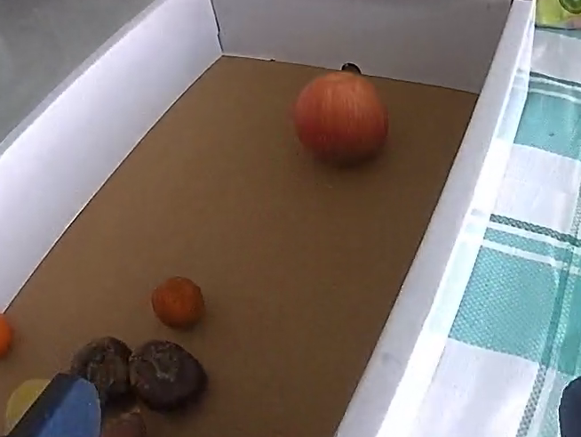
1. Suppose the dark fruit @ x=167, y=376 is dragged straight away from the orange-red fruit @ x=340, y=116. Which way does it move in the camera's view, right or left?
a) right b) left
b
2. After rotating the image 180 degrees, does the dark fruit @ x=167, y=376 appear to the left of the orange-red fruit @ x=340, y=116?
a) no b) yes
a
